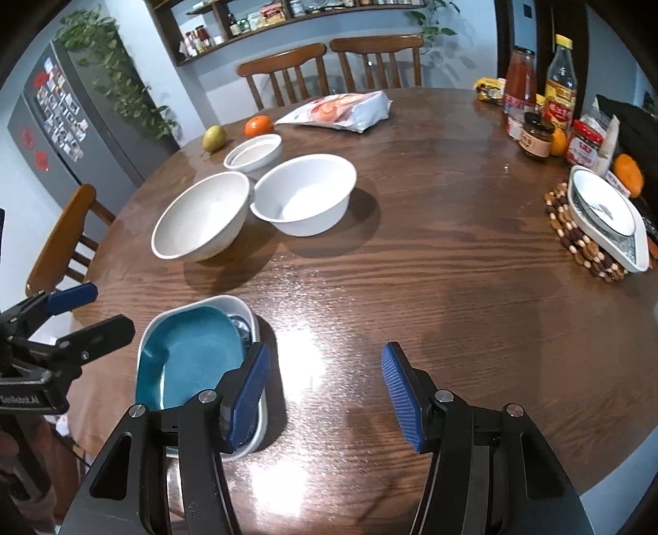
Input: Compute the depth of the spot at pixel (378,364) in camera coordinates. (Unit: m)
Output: Close to 0.188 meters.
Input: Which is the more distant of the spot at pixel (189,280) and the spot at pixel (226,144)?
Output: The spot at pixel (226,144) sits farther back.
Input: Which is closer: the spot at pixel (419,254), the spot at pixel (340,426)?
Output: The spot at pixel (340,426) sits closer.
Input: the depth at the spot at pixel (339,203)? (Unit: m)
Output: 0.224 meters.
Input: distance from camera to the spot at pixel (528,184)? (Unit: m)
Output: The depth is 0.252 meters.
